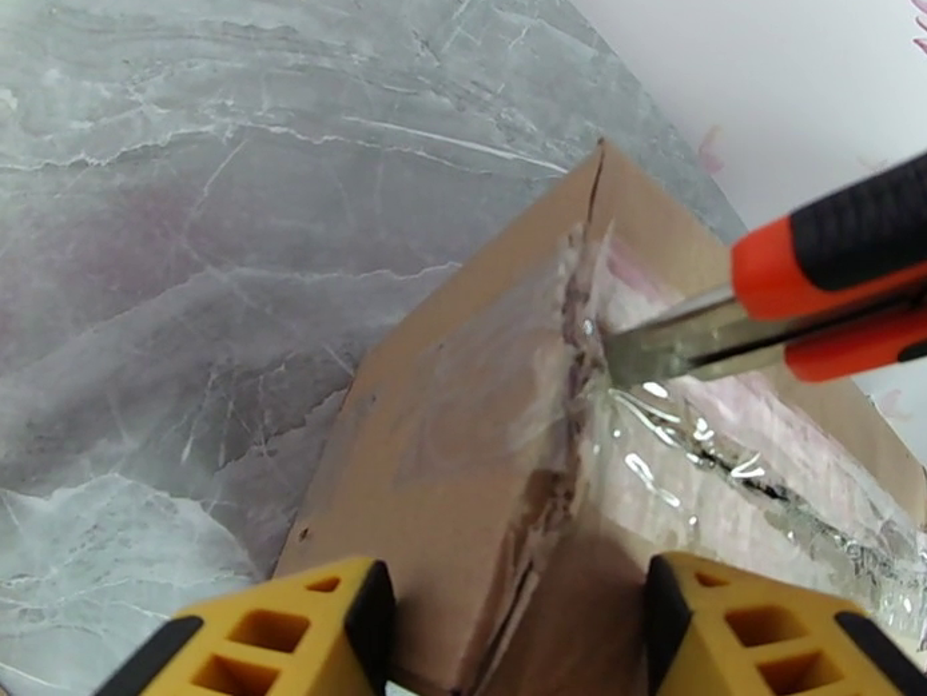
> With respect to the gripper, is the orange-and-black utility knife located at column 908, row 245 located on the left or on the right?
right
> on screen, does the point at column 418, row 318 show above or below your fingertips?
above
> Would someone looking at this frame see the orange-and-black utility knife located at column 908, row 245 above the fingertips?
yes
